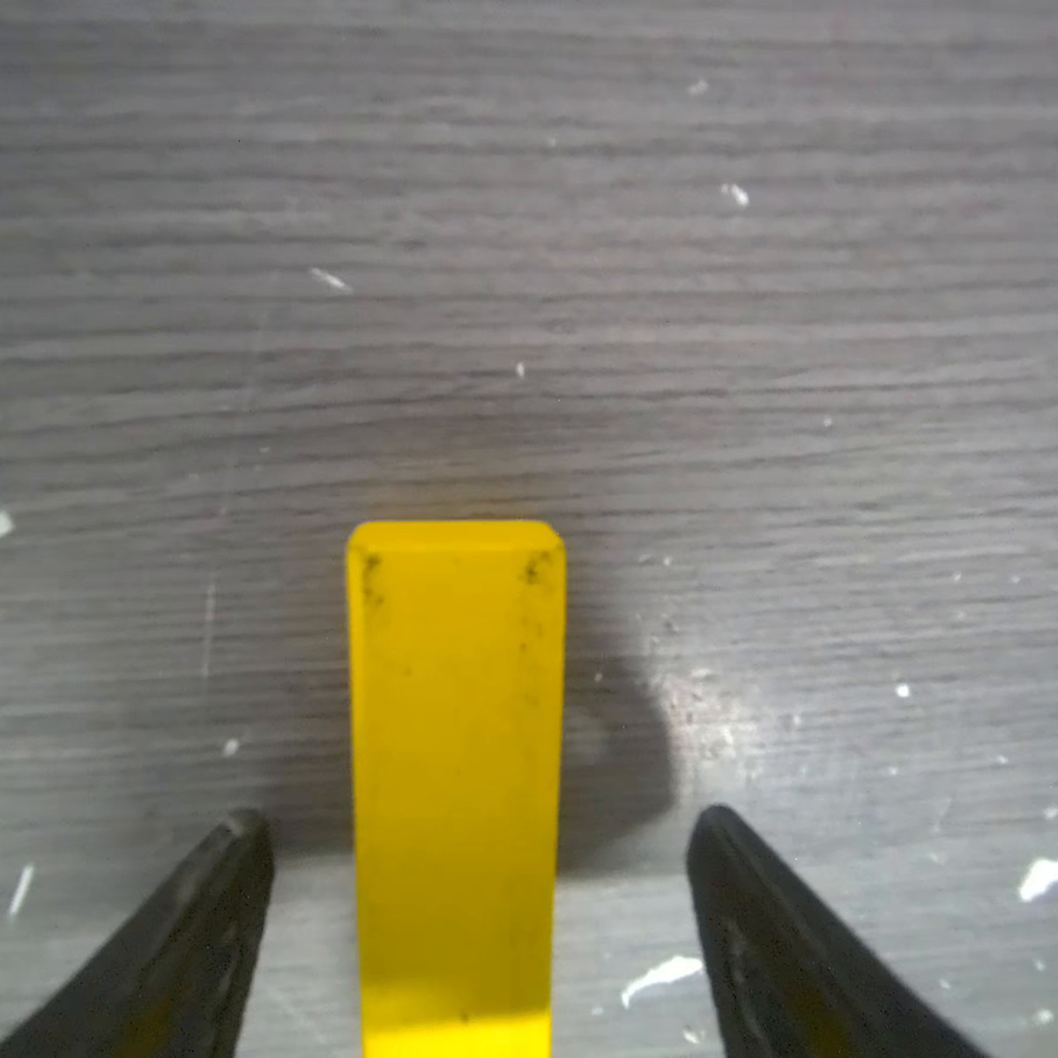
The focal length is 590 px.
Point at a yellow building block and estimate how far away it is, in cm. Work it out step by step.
Position in the image: (427, 916)
Edge pixels: (353, 789), (557, 789)
Apparent span = 557 - 353 = 204 px
Actual span ≈ 2.7 cm
Depth = focal length × actual span / apparent span = 590 × 2.7 / 204 = 7.8 cm
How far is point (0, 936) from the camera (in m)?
0.096
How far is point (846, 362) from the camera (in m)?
0.090
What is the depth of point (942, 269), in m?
0.088
